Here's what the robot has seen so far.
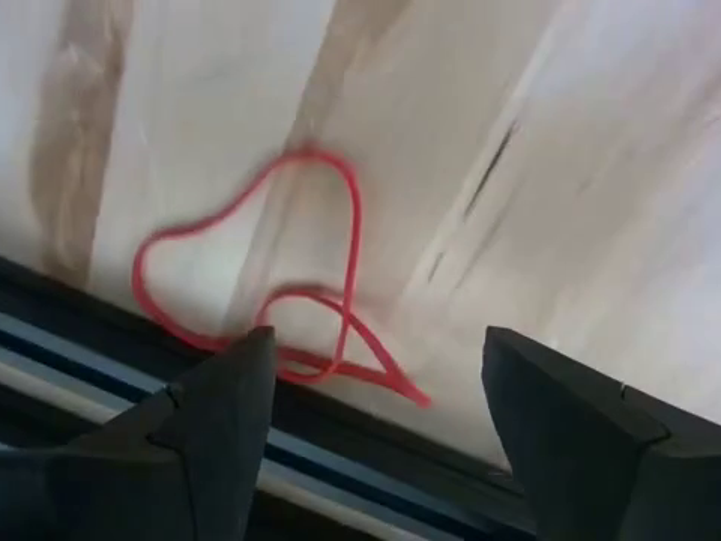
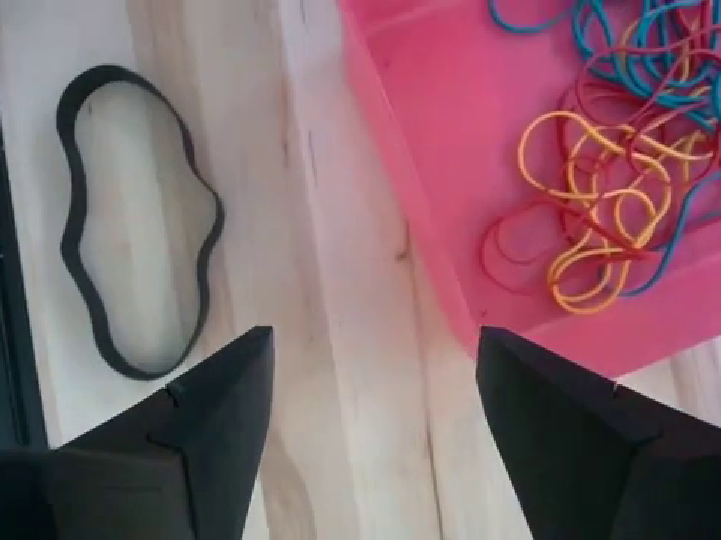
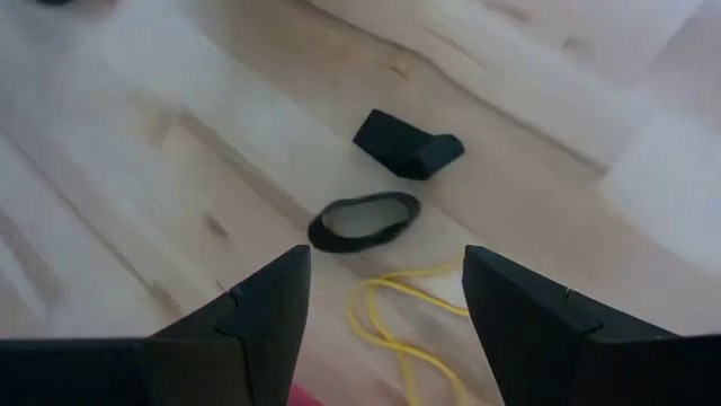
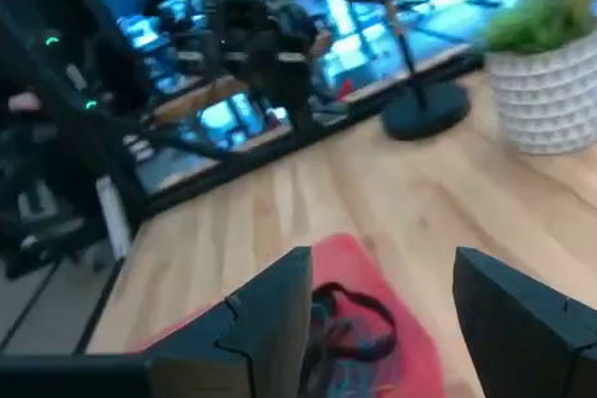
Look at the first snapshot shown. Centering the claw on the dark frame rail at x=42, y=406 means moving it 11 cm to the left and 5 cm down.
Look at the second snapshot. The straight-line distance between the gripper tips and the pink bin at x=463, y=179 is 15 cm.
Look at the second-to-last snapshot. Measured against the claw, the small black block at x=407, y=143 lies right.
